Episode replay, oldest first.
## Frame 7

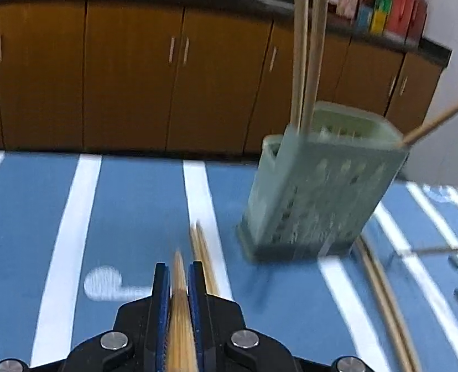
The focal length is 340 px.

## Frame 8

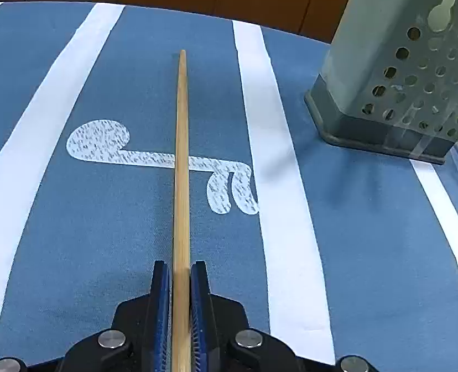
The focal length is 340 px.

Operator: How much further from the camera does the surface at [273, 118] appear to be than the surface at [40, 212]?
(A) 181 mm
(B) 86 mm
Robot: B
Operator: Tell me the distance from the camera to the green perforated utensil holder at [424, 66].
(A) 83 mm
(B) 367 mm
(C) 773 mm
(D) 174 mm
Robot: D
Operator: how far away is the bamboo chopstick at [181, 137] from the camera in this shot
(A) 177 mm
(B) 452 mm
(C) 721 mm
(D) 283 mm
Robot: A
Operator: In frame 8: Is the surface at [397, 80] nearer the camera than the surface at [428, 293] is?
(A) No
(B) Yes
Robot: A
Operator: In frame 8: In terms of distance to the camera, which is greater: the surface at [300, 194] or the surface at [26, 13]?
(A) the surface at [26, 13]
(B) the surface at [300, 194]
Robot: A
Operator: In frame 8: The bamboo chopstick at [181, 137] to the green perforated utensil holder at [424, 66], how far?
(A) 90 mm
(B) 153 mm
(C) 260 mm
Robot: B
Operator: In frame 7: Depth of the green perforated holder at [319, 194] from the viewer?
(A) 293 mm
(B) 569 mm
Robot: A
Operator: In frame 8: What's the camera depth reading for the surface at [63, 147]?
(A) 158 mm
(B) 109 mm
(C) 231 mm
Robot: A
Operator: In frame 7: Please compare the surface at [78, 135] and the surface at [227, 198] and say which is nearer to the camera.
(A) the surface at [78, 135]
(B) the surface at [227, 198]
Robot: B
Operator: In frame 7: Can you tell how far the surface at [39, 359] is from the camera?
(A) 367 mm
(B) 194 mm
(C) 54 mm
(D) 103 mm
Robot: B
